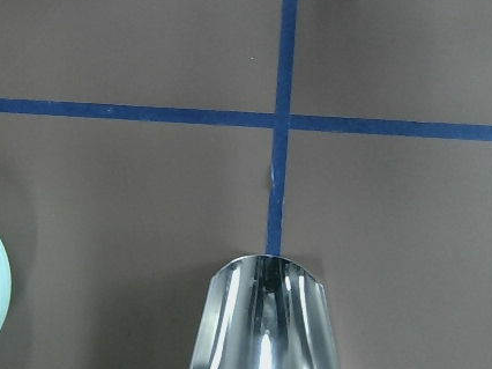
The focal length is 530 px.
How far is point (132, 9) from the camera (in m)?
0.368
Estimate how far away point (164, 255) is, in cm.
36.2
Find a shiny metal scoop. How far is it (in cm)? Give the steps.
Location: (260, 363)
Opposite edges: (194, 349), (335, 349)
Span in pixels = 335 - 194 = 141 px
True span ~ 8.9 cm
Depth = focal length * true span / span in pixels = 530 * 8.9 / 141 = 33.5 cm
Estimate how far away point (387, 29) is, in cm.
35.1
